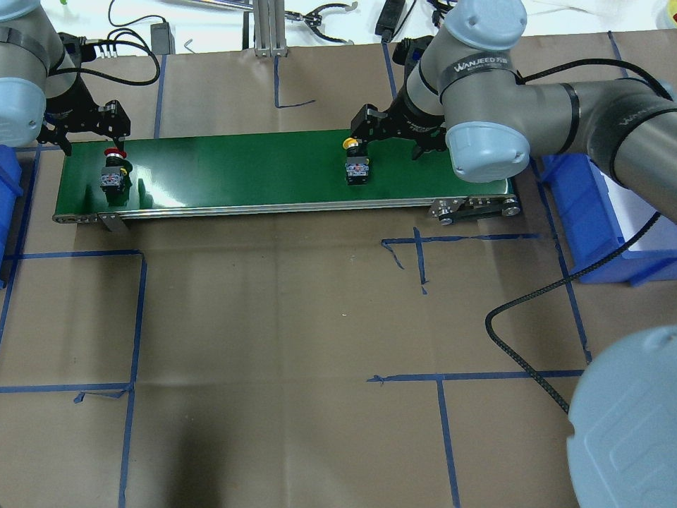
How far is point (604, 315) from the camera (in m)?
0.800
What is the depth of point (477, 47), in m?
0.508
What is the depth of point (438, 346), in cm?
79.8
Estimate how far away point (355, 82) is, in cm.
103.3
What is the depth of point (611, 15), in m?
1.166
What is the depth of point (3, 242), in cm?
89.8
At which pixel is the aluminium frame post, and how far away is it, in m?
(269, 15), 0.972 m
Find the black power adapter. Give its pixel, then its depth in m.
(391, 13), 1.206 m
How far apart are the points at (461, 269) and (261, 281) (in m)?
0.347
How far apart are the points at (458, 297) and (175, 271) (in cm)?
49.0
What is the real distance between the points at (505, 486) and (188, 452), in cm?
46.6
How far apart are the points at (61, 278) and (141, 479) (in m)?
0.373
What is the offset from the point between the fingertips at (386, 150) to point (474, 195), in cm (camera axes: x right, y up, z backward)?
15.3, -7.1, -1.9
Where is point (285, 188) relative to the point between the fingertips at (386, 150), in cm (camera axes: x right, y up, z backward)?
-16.6, -5.5, -4.6
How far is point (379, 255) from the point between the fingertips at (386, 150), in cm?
18.1
